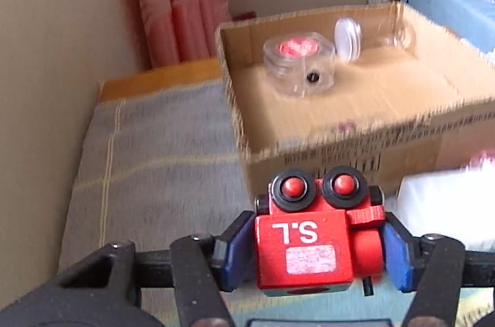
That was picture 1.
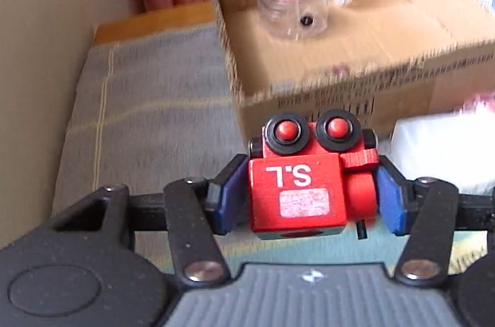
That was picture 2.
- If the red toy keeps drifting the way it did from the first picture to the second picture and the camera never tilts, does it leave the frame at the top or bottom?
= top
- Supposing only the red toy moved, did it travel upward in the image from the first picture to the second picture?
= yes
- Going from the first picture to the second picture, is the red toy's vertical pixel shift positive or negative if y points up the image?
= positive
